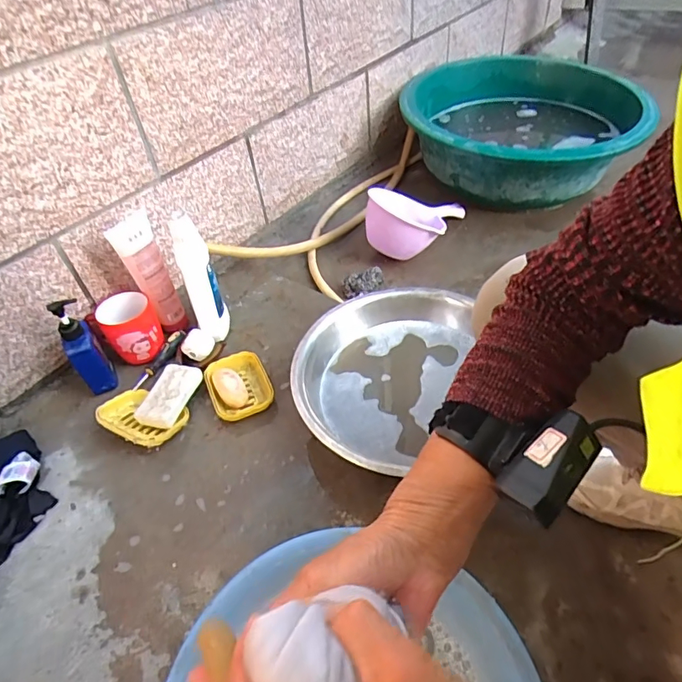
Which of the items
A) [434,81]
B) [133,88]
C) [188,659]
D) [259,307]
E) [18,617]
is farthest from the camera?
[434,81]

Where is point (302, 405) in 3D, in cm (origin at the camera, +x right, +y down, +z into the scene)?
(-5.1, 8.5, 62.9)

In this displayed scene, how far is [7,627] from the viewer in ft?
1.808

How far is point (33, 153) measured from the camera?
2.129 ft

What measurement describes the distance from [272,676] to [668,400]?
23.2 centimetres

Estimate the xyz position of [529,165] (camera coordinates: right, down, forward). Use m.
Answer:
(0.399, -0.372, 1.006)

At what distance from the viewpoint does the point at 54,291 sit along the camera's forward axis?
0.745 m

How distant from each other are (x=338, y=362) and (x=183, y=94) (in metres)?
0.505

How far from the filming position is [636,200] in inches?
9.88

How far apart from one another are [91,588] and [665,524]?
66.7cm

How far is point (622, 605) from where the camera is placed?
519 millimetres

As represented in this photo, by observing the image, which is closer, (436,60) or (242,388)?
(242,388)

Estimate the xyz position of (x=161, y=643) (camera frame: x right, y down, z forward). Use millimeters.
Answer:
(-197, 332, 528)

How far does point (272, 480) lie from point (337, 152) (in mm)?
816

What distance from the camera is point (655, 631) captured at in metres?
0.498

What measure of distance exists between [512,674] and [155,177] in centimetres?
82.6

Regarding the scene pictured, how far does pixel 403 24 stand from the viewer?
45.60 inches

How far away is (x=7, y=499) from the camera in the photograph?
2.058 feet

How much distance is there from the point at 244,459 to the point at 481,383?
45.6 cm

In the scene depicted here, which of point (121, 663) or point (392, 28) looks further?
point (392, 28)

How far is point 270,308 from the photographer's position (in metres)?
0.902

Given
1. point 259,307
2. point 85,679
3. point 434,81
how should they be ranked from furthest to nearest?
1. point 434,81
2. point 259,307
3. point 85,679
